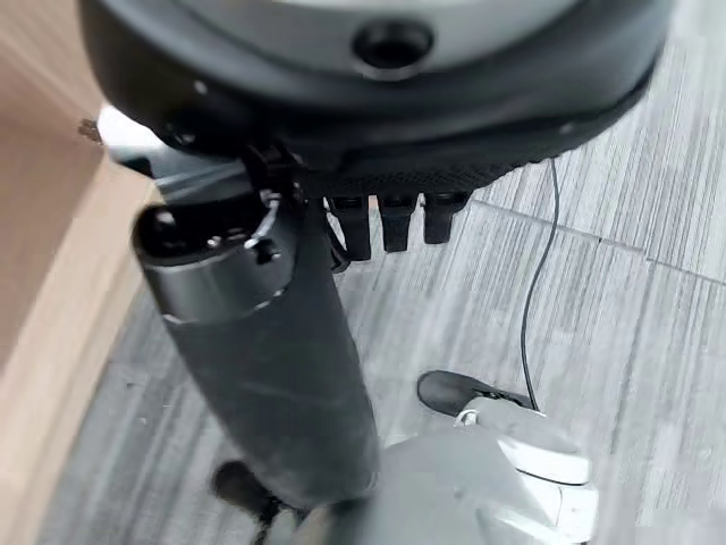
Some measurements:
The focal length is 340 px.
**Estimate how far pixel 479,134 lies from pixel 38,63 in the physical scene.
A) 50.6 cm B) 26.3 cm**
A

**Let me know the depth of pixel 217,433.
A) 59.6 cm B) 88.5 cm**
A

**Estimate how far pixel 263,202 lies from pixel 217,433 in the physical scene.
A) 64.2 cm B) 37.9 cm**
A

**What's the straight distance from pixel 359,493 over to pixel 150,102?
A) 12.2 cm B) 26.3 cm**
A

**Which has the larger depth value, pixel 359,493 or pixel 479,134?
A) pixel 359,493 B) pixel 479,134**
A

**Is pixel 150,102 in excess of 2 cm from the lens?
A) No B) Yes**
B

**Give me the range from the camera to pixel 38,63.
A) 63.0 cm B) 34.6 cm C) 207.9 cm D) 114.4 cm**
B

**Looking at this photo, what's the depth of pixel 263,202?
A) 10.6 cm B) 6.4 cm**
B

